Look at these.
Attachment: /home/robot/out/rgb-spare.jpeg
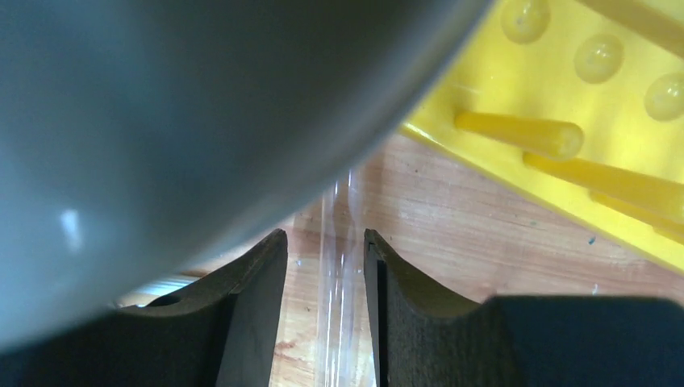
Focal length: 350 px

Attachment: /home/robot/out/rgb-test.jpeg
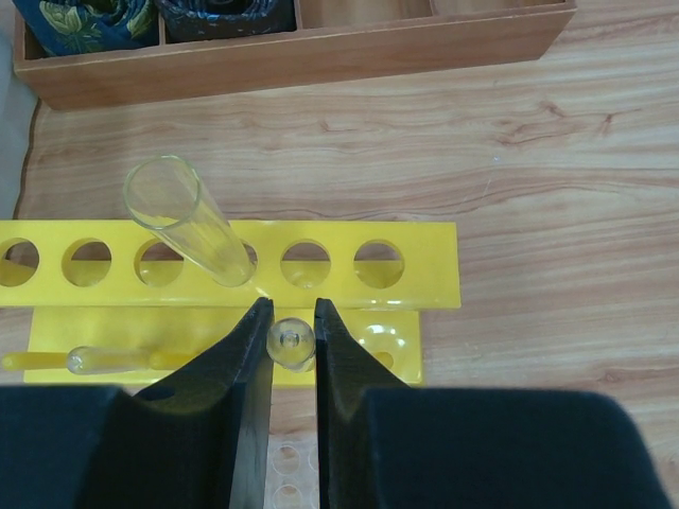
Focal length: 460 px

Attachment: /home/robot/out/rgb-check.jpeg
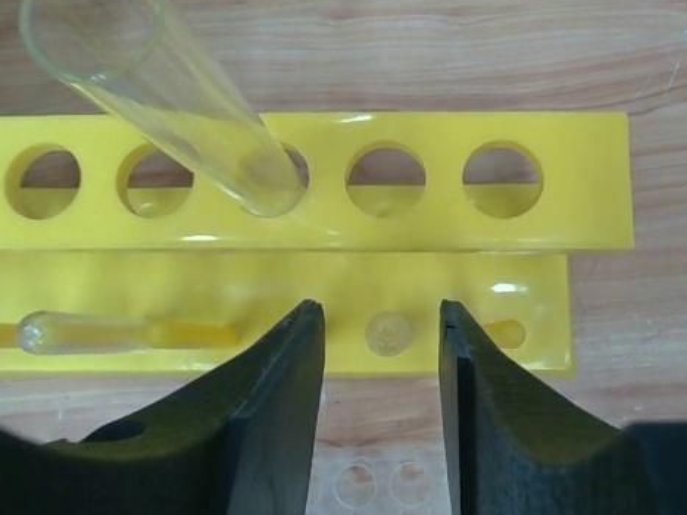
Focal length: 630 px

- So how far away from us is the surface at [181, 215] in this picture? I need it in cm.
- 17.7 cm.
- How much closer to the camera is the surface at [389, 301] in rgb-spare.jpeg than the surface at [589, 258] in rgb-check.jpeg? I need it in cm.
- 17.2 cm.
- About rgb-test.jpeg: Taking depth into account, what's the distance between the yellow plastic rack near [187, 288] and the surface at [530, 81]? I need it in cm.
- 28.1 cm.
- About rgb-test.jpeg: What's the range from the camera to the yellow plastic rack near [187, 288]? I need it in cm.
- 19.1 cm.
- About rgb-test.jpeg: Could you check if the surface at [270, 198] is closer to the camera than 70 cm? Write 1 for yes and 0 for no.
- 1
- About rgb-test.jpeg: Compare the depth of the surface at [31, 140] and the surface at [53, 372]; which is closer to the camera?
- The surface at [53, 372].
